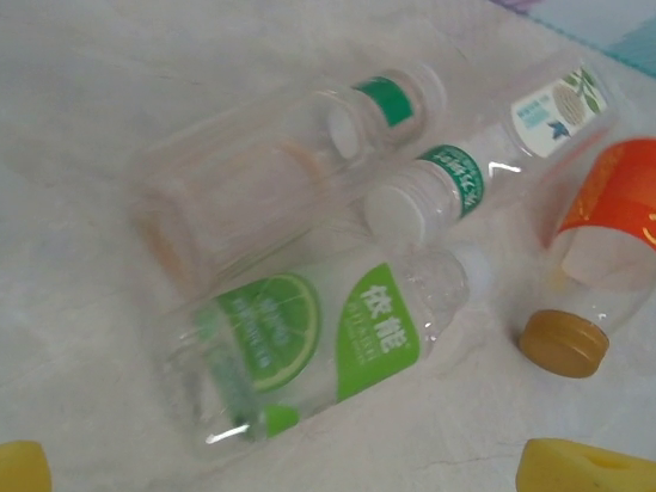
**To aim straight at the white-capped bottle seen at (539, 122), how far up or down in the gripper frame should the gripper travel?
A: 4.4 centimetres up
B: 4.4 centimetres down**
A

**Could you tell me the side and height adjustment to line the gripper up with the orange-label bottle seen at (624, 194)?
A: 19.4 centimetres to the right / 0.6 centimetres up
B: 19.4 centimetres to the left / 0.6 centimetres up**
A

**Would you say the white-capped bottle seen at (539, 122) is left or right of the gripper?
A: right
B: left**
A

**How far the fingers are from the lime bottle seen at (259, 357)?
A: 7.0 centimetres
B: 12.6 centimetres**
A

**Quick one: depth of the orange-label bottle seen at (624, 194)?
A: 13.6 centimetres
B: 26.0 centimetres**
B

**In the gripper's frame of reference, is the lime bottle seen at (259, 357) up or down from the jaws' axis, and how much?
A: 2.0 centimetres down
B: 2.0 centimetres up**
A

